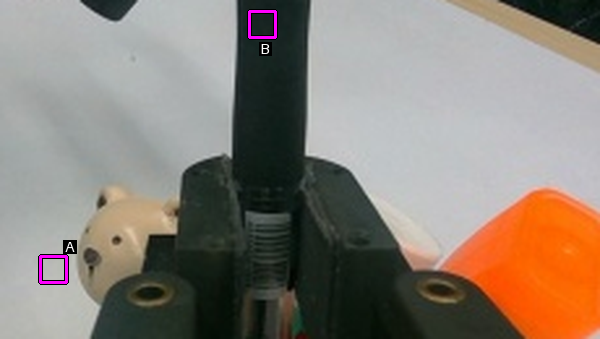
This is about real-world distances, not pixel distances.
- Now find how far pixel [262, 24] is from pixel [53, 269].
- Roughly 177 millimetres
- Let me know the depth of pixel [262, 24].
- Roughly 88 millimetres
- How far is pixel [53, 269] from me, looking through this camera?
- Roughly 222 millimetres
